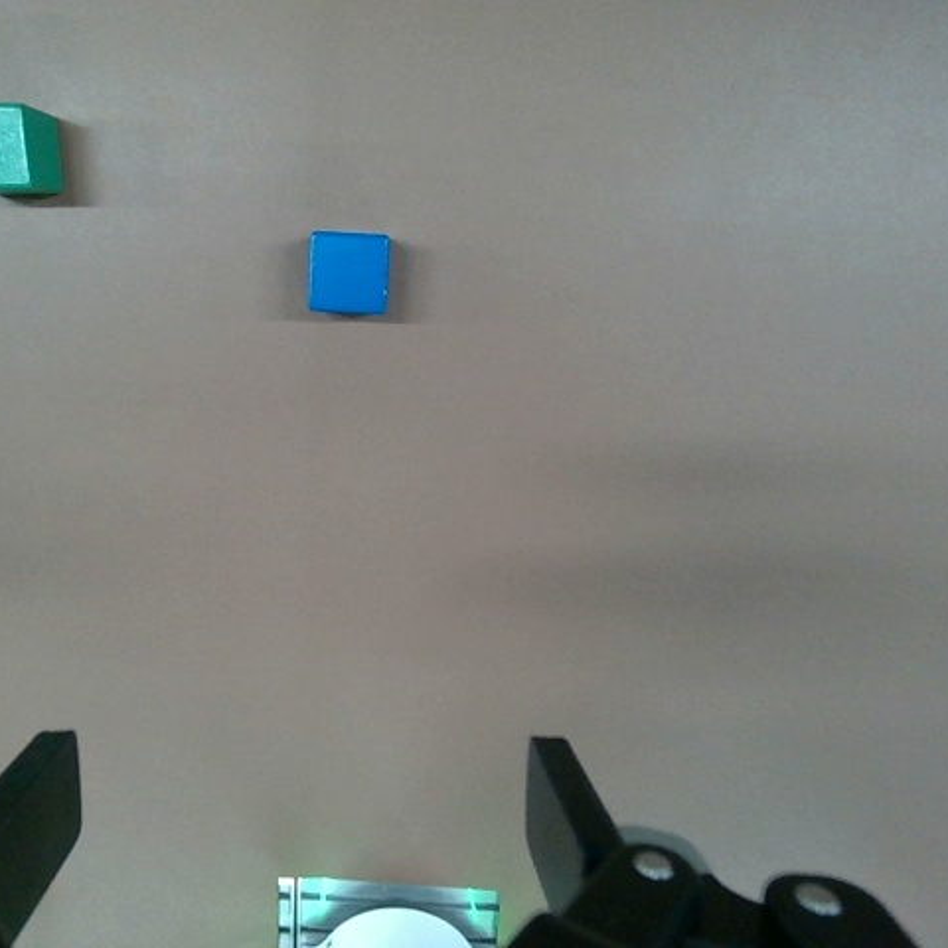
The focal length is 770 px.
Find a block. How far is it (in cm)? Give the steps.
Position in the image: (4, 143)
Edges: (5, 103), (5, 194)
Span in the image = 194 - 103 = 91 px
Actual span ≈ 5.3 cm
Depth = focal length × actual span / span in the image = 770 × 5.3 / 91 = 44.8 cm
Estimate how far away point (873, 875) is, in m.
0.643
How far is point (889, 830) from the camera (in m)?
0.630
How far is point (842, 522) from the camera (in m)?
0.561
